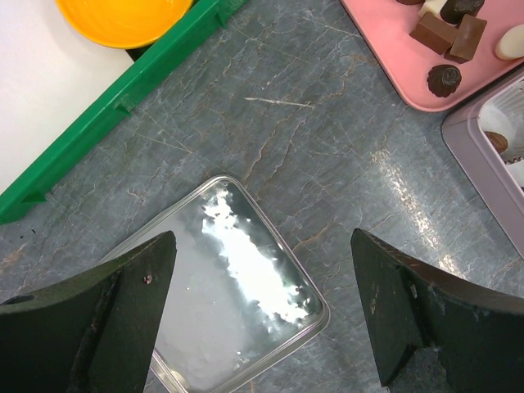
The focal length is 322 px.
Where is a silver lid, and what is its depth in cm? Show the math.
Pixel: (221, 303)
Opposite edges: (155, 217), (264, 370)
Span in the image = √((264 − 155)² + (370 − 217)²) = 188 px
True span ≈ 19.3 cm
Depth = focal length × true span ÷ span in the image = 322 × 19.3 ÷ 188 = 33.1 cm
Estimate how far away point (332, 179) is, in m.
0.314
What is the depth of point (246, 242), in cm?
32.1
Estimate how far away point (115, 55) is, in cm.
30.9
